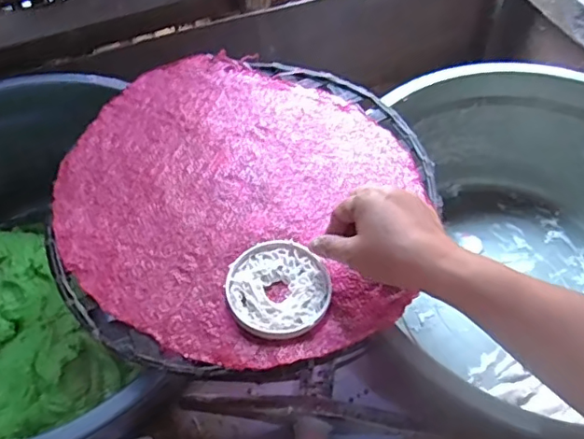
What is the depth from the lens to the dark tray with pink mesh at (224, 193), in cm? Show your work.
Edge pixels: (52, 203), (441, 203)
True size across the line of sight ≈ 37.0 cm
Apparent size = 441 − 52 = 389 px
Focal length ≈ 560 px
Distance from the camera = focal length × true size / apparent size = 560 × 37.0 / 389 = 53.3 cm
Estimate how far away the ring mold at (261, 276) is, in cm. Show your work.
Edge pixels: (224, 288), (332, 288)
True size across the line of sight ≈ 9.0 cm
Apparent size = 332 − 224 = 108 px
Distance from the camera = focal length × true size / apparent size = 560 × 9.0 / 108 = 46.7 cm
